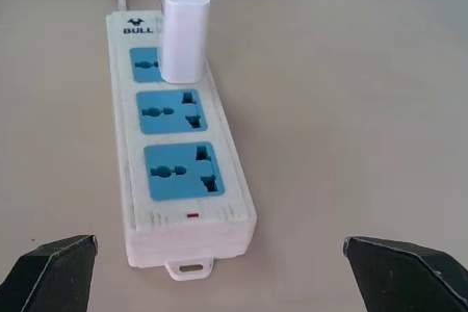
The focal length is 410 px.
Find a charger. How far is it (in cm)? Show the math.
Pixel: (182, 24)
Opposite edges: (162, 26), (205, 25)
Span in the image = √((205 - 162)² + (26 - 25)²) = 43 px
Physical span ≈ 2.2 cm
Distance = focal length · physical span / span in the image = 410 · 2.2 / 43 = 21.0 cm
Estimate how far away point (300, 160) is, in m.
0.24
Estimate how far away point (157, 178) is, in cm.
18.8
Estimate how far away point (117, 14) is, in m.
0.26
